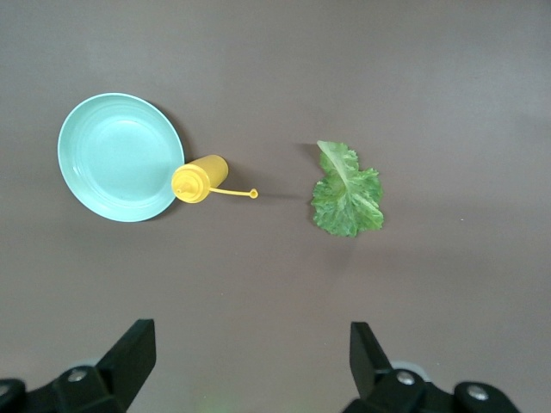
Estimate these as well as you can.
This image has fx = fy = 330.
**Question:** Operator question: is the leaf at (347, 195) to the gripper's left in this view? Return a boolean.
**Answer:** False

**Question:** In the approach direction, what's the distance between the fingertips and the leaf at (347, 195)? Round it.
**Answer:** 14 inches from the fingertips.

